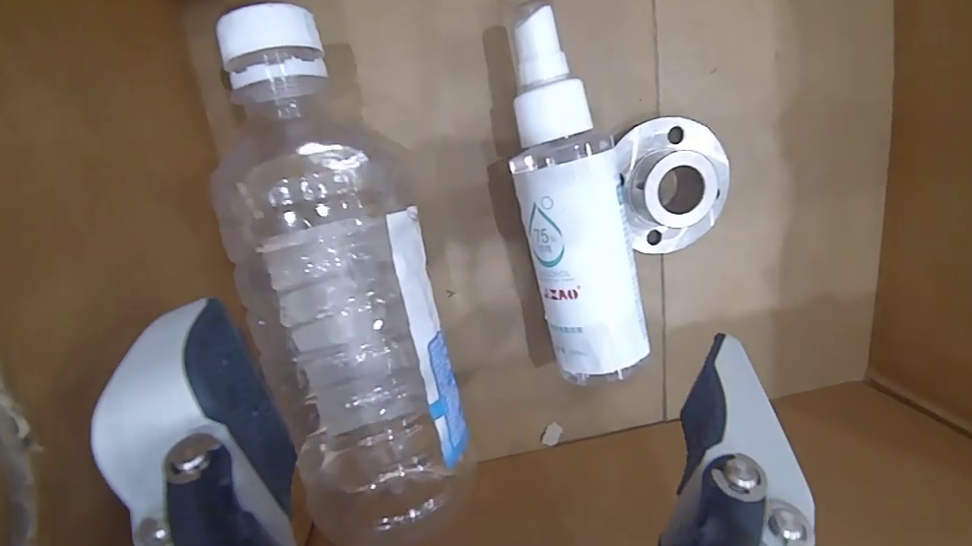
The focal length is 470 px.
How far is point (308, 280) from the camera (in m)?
0.135
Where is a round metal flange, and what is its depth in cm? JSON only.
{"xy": [674, 169], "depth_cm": 18.6}
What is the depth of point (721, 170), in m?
0.194
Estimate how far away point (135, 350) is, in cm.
8.9
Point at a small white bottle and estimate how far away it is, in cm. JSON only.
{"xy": [565, 171], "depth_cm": 16.4}
